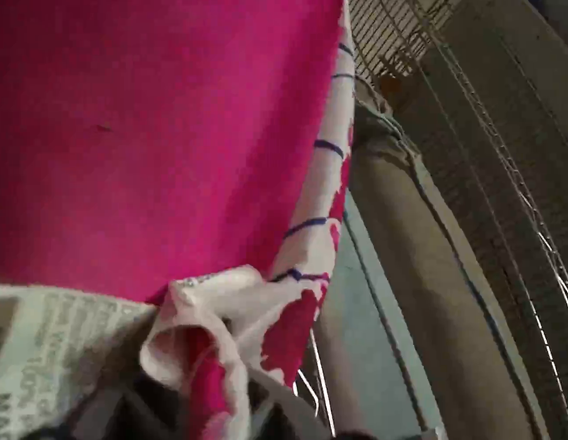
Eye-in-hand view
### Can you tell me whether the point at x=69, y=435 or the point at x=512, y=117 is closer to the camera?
The point at x=69, y=435.

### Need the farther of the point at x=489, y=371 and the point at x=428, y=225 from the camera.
The point at x=428, y=225.

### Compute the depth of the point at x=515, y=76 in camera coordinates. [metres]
0.844 meters.

